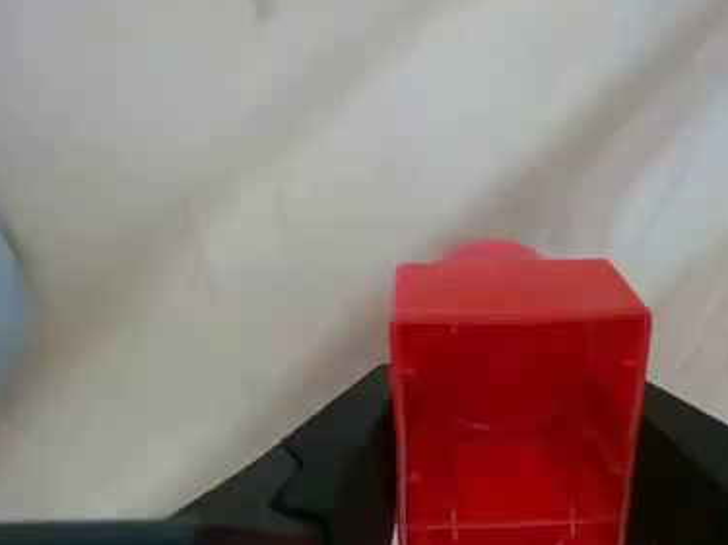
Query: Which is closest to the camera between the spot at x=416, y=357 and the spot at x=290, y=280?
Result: spot at x=416, y=357
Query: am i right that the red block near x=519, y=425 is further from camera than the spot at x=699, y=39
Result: No
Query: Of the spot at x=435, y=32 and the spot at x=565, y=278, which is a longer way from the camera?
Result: spot at x=435, y=32
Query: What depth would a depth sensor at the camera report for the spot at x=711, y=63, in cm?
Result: 13.8
